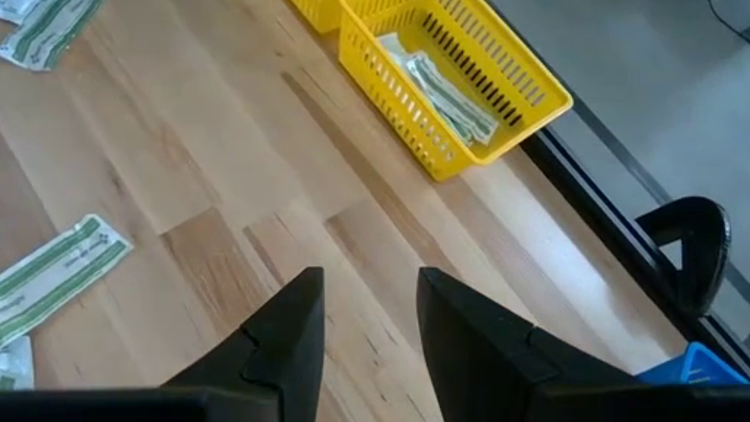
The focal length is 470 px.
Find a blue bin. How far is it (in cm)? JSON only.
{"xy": [696, 368], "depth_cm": 27.9}
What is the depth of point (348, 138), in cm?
34.0
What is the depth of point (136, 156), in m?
0.29
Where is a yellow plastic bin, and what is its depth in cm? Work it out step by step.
Pixel: (421, 5)
Endpoints: (381, 111), (499, 18)
Span in the image = sqrt((499 - 381)**2 + (111 - 18)**2) = 150 px
Real span ~ 11.4 cm
Depth = focal length * real span / span in the image = 470 * 11.4 / 150 = 35.7 cm
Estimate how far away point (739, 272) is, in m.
1.56
